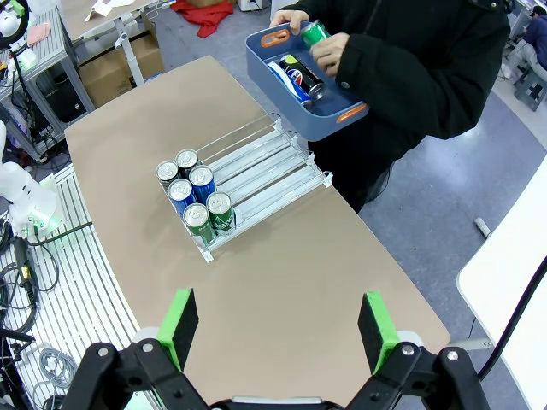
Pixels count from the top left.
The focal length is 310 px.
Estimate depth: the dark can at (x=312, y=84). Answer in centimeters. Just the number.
60
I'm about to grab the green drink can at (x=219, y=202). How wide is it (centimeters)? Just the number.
5
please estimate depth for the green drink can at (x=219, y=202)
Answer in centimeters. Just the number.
61
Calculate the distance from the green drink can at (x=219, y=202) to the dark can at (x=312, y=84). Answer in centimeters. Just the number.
31
